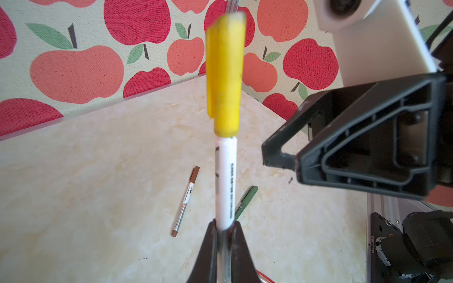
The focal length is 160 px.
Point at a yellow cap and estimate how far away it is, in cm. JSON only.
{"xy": [225, 34], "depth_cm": 5.5}
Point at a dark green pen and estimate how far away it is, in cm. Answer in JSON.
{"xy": [252, 191], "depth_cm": 37.5}
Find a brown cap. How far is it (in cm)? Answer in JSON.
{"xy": [197, 168], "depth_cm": 37.9}
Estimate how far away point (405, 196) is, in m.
0.090
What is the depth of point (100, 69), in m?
0.422
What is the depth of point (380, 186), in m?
0.090
